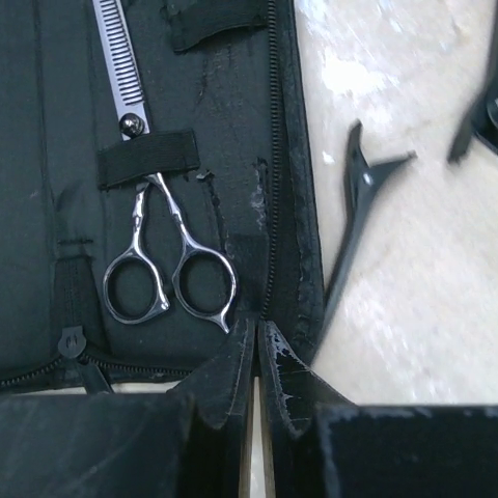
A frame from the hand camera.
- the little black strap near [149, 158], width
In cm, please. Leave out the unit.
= 1.6
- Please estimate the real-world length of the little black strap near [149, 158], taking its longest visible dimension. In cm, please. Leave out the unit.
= 3.9
